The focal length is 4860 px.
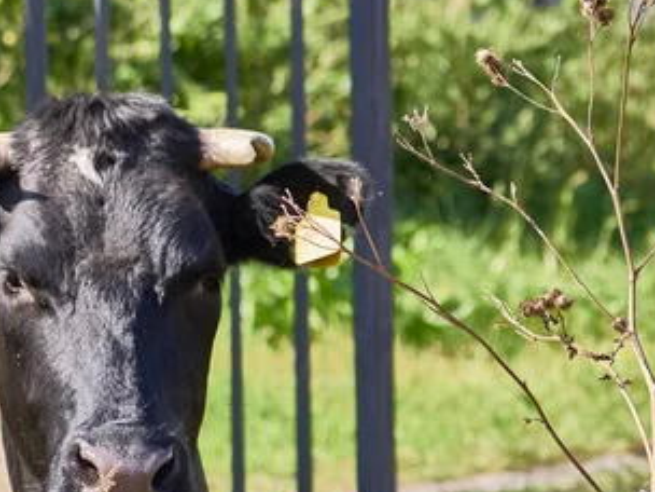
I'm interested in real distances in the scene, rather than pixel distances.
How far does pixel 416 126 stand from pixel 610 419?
35.8ft

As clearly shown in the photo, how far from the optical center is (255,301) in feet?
66.1

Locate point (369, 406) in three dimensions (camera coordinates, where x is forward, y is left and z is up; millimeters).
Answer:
(10163, -88, -336)

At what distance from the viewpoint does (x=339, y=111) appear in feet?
77.7

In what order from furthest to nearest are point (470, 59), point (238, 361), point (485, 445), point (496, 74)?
point (470, 59)
point (485, 445)
point (238, 361)
point (496, 74)

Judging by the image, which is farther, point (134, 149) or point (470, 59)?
point (470, 59)

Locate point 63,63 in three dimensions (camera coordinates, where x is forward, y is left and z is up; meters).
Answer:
(20.76, 1.13, 0.78)

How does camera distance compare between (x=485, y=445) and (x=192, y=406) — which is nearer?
(x=192, y=406)

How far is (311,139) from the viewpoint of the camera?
2380 centimetres

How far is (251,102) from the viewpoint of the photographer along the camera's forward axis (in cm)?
2194

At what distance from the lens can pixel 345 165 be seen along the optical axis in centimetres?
771

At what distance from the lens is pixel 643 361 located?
214 inches

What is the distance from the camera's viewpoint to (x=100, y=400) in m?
6.73

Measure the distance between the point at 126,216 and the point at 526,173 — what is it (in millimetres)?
17771

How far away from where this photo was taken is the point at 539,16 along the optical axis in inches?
1005

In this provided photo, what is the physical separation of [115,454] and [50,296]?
508 mm

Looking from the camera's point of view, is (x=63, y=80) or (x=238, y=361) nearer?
(x=238, y=361)

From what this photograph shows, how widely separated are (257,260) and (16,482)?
0.78m

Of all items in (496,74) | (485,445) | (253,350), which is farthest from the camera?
(253,350)

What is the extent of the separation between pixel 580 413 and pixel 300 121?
300 inches

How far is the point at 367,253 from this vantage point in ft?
33.7

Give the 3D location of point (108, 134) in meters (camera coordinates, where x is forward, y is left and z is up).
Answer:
(7.26, 0.33, 0.17)

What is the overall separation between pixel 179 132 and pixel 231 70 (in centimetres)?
219
